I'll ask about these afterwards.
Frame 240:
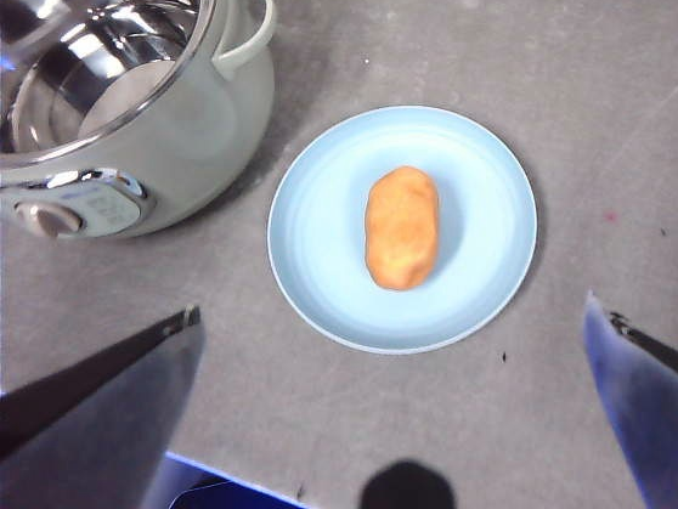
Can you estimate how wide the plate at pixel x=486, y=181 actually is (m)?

0.199 m.

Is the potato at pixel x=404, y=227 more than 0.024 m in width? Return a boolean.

True

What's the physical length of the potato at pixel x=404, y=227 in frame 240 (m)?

0.087 m.

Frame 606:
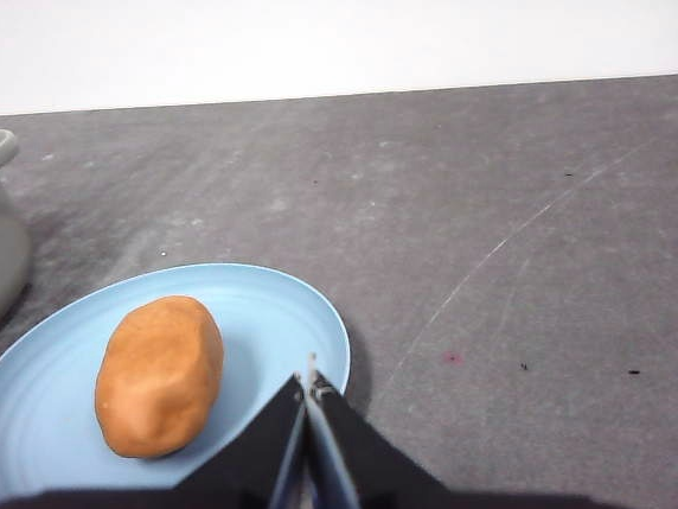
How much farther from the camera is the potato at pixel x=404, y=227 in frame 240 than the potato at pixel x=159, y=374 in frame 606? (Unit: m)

0.131 m.

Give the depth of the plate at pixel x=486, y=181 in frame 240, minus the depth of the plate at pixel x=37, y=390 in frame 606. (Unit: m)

0.122 m.

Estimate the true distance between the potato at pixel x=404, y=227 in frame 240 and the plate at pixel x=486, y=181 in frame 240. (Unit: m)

0.096 m.

